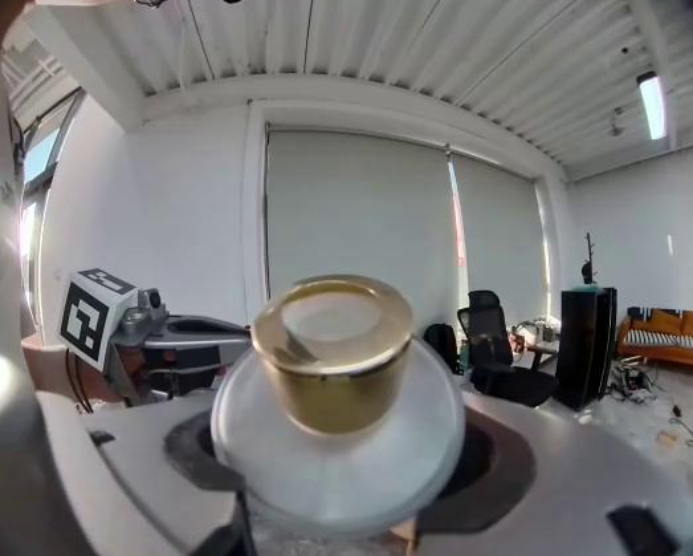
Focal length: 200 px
(1) Is the surface at x=376, y=187 nearer the camera than the surface at x=520, y=372, or is it the reverse?
Solution: the surface at x=520, y=372
(2) I'd like the distance from the camera to the surface at x=244, y=227. Use m.
Solution: about 1.22 m
(3) Distance of the surface at x=274, y=195 relative to the surface at x=318, y=191 (m)?
Solution: about 0.35 m
(4) The surface at x=274, y=195 is how far from the camera (m)?
Solution: about 1.47 m
(5) Based on this photo, what's the distance between the surface at x=448, y=185 and the surface at x=244, y=227 (m)?
Solution: about 1.95 m
